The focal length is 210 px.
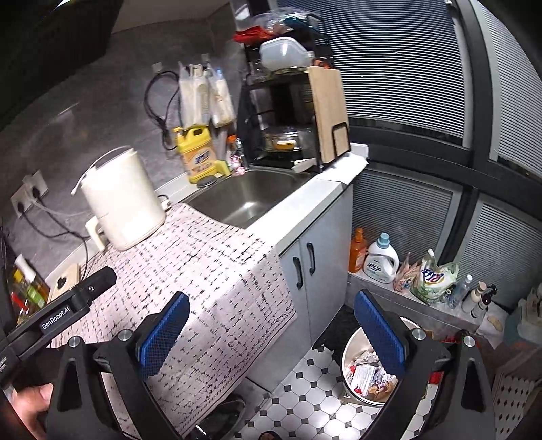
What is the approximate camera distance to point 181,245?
486mm

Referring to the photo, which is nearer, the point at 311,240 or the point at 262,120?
the point at 311,240

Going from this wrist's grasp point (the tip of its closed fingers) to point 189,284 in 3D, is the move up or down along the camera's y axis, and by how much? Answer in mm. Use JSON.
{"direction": "down", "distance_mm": 66}

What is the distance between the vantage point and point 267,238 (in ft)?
1.447

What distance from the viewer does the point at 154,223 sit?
549mm

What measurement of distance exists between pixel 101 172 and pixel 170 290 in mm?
357

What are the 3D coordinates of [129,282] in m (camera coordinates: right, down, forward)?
(-0.345, 0.122, 0.413)

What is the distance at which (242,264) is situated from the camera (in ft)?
1.290

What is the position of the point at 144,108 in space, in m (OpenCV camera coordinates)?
(-0.477, -0.468, 0.573)

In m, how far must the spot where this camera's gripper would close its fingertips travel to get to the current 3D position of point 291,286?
0.452

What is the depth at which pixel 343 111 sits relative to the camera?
59.4 centimetres

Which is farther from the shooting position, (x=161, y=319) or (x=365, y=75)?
(x=365, y=75)

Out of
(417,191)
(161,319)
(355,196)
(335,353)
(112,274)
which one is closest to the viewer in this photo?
(161,319)

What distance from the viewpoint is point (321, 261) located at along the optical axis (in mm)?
659

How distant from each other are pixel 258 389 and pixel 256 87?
120.3 centimetres

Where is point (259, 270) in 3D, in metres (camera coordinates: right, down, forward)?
(-0.022, 0.076, 0.405)

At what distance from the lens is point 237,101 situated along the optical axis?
75.3 cm

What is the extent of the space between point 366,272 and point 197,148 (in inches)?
37.04

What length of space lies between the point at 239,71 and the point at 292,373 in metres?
1.502

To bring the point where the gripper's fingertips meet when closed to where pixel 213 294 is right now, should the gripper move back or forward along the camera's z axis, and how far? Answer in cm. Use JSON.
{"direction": "forward", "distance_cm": 21.8}

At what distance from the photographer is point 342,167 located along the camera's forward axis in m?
0.648

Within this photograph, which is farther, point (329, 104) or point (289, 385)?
point (289, 385)

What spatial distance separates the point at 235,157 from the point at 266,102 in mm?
343

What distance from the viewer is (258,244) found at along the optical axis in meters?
0.429

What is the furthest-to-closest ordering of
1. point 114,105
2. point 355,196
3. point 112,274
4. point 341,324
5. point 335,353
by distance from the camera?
1. point 341,324
2. point 335,353
3. point 355,196
4. point 114,105
5. point 112,274

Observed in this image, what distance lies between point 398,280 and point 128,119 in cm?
129.6

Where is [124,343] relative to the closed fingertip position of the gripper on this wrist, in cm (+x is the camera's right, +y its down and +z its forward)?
(-6.0, 0.8, -7.0)
